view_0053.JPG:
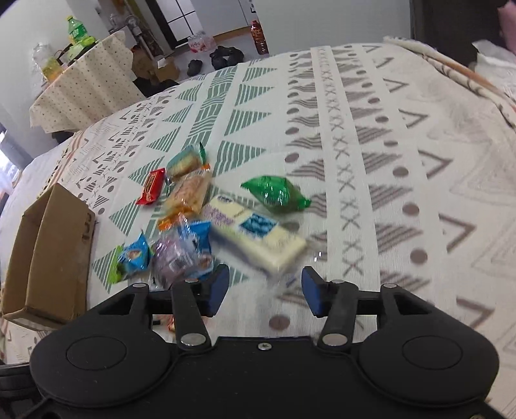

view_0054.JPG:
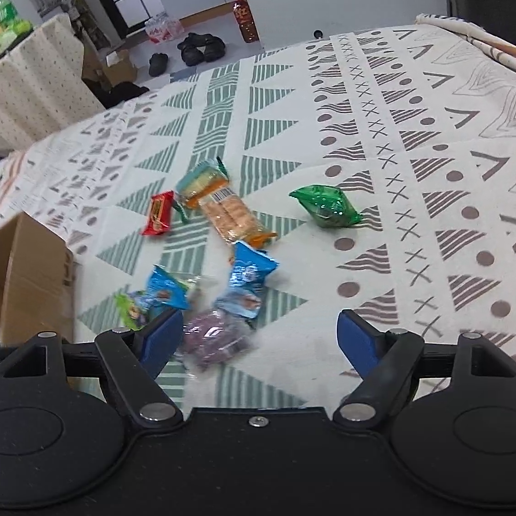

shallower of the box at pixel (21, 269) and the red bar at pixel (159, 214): The box.
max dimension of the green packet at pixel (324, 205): 5.2 centimetres.
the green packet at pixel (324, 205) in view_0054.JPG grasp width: 3.6 centimetres.
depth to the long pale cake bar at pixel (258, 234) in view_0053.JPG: 20.7 centimetres.
